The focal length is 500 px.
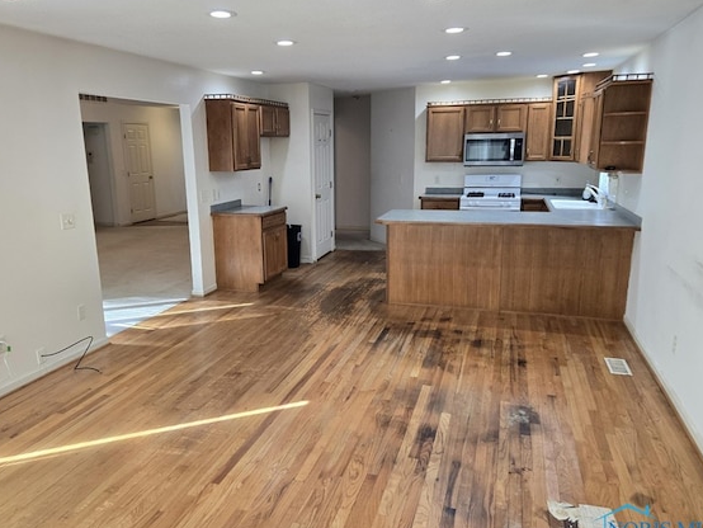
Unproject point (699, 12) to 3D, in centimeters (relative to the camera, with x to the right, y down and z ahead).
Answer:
(217, -157, 321)

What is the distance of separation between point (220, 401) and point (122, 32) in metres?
2.62

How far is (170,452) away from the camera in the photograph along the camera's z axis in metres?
2.72

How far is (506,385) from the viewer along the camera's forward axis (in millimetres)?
3529

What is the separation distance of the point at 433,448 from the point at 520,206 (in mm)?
4934

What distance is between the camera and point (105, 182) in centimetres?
1024

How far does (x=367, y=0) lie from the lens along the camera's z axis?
2778mm

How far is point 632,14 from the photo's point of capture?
3.30 m

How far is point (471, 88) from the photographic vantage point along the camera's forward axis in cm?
725

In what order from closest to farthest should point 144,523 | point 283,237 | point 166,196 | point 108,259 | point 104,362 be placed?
point 144,523
point 104,362
point 283,237
point 108,259
point 166,196

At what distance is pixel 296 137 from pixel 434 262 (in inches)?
115

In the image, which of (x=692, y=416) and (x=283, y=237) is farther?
(x=283, y=237)

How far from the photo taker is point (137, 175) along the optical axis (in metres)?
10.8

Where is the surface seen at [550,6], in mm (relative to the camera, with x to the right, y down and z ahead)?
(1186, -1540, 3042)

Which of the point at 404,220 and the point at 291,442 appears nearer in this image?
the point at 291,442

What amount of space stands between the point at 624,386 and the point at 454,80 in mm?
4617

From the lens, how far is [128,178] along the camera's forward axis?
10.5m

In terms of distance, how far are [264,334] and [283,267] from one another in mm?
1826

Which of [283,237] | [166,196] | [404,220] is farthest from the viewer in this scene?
[166,196]

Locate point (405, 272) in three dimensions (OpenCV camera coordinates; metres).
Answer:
(0.56, 0.09, 5.25)

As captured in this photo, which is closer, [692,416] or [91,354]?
[692,416]

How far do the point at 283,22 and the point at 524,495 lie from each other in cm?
305

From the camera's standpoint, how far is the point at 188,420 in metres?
3.05
